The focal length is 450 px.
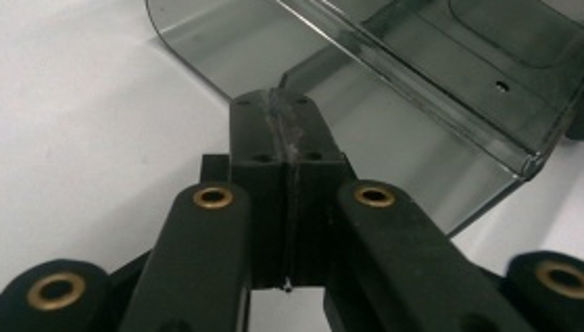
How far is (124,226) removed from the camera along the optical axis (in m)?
0.116

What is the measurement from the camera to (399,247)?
0.219ft

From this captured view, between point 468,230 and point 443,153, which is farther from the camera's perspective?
point 468,230

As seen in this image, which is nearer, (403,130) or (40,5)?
(403,130)

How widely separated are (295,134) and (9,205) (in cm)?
7.7

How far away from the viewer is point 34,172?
11.7cm

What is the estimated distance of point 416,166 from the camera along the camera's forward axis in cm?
11.7

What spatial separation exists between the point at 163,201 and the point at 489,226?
10.4 cm

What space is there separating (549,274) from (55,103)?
0.130 m

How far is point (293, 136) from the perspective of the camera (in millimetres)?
92

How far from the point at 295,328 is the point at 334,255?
1.62 inches

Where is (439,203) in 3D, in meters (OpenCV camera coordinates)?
(0.037, 0.009, 0.119)

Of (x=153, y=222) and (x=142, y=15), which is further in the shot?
(x=142, y=15)

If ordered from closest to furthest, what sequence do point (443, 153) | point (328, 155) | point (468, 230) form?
point (328, 155) < point (443, 153) < point (468, 230)

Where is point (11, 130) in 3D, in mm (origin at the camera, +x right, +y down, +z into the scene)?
(-80, -10, 121)

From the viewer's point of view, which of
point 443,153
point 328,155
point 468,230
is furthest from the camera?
point 468,230

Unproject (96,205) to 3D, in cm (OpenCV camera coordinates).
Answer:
(-5.2, 1.1, 11.7)

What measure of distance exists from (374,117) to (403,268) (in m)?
0.061

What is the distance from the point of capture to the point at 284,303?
0.117 meters

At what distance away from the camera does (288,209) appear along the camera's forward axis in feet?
0.278

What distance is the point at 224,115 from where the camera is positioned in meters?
0.147

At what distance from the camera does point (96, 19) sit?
0.155m

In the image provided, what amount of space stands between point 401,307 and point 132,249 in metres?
0.078
